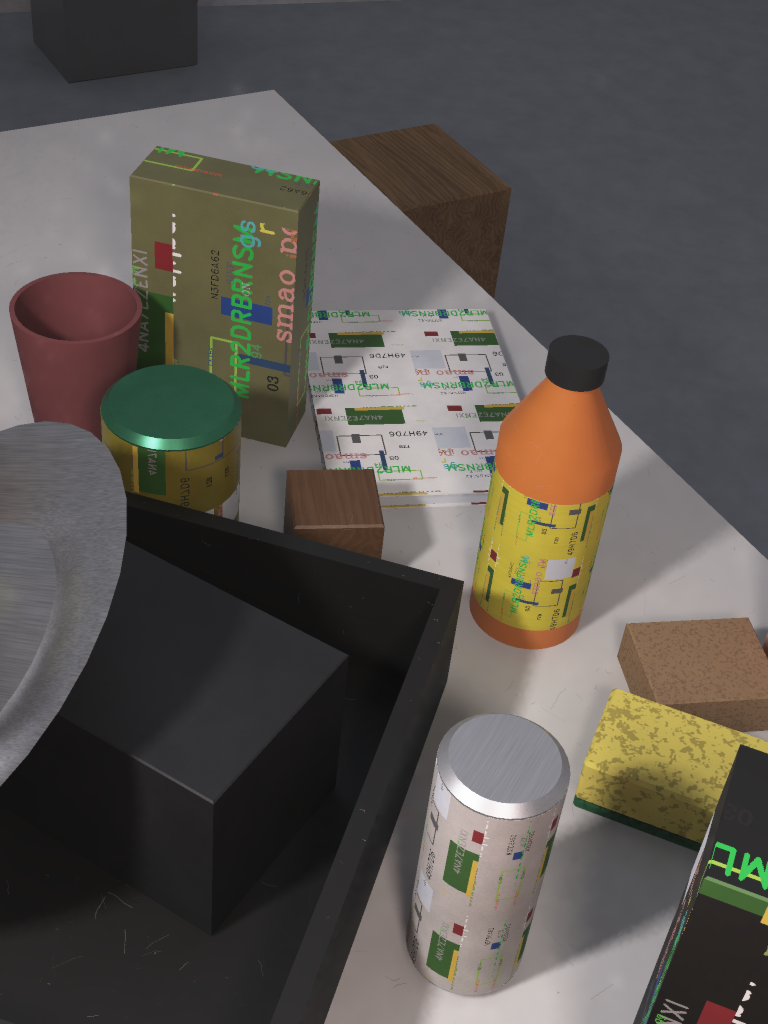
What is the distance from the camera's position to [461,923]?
595mm

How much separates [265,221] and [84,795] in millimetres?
347

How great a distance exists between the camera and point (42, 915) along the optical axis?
64.1 centimetres

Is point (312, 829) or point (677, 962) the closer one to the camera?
point (677, 962)

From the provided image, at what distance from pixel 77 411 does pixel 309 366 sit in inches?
7.39

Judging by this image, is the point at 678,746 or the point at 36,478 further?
the point at 678,746

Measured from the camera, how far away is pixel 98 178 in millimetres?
1153

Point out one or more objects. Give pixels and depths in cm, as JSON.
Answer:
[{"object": "book", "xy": [410, 401], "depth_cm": 94.4}, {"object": "box", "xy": [227, 279], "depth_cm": 84.3}]

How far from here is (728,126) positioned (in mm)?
2956

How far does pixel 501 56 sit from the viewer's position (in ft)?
10.246

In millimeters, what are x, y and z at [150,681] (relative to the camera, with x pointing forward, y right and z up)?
(623, -101, -74)

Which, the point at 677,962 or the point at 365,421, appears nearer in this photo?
the point at 677,962

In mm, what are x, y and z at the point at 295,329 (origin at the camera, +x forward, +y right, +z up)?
(861, -53, 109)

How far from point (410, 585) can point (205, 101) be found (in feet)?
2.307

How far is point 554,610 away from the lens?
2.556ft

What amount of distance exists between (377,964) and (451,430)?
0.384 m

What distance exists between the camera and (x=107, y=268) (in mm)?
1054

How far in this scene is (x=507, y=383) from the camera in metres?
0.969
